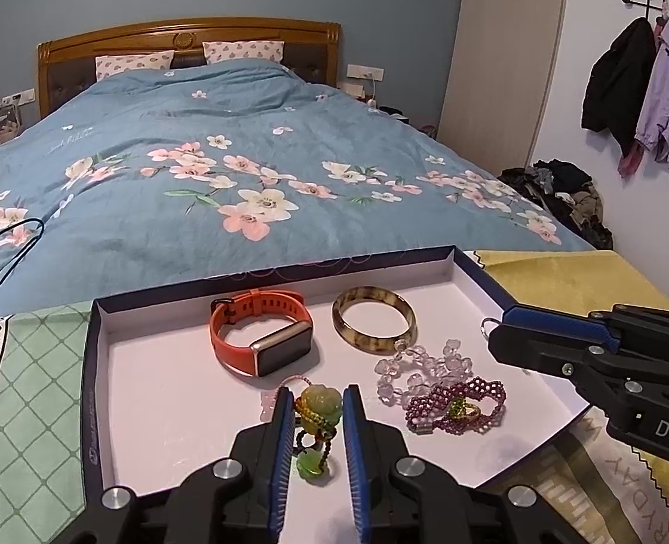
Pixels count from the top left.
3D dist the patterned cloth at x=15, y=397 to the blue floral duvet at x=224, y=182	469 mm
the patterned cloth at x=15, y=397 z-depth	159 mm
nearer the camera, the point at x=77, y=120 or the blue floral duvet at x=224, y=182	the blue floral duvet at x=224, y=182
